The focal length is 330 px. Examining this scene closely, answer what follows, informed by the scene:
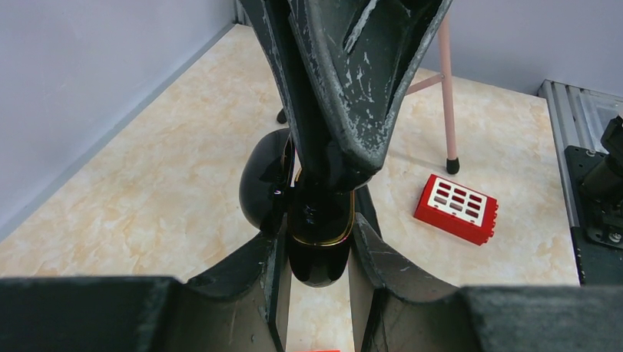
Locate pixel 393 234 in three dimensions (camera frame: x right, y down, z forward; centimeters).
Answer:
(11.2, 7.9, 44.9)

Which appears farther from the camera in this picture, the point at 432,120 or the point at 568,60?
the point at 568,60

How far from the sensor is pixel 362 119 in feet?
0.31

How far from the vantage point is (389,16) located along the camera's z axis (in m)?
0.11

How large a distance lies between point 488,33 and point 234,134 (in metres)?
0.56

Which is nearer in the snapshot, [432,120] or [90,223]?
[90,223]

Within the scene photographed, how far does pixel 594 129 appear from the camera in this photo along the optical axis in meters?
0.61

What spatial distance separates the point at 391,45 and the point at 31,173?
545 millimetres

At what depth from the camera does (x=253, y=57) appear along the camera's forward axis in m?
0.70

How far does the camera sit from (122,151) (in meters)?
0.52

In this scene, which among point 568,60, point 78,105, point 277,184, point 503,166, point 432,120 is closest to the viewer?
point 277,184

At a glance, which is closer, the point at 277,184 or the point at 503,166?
the point at 277,184

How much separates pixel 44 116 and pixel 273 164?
50.3 cm

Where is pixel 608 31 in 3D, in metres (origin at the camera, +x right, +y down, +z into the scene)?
(0.561, -0.273, 0.610)

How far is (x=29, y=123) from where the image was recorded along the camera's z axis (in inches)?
17.46

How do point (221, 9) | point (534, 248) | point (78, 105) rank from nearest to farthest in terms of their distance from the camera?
point (534, 248), point (78, 105), point (221, 9)

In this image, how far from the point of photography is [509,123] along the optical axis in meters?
0.61

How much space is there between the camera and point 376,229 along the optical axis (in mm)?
430

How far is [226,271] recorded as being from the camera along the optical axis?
81 mm

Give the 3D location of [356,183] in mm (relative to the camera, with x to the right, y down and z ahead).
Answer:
(13, 2, 99)

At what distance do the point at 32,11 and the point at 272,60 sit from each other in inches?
18.71

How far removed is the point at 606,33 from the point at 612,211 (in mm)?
370

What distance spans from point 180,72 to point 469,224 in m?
0.59
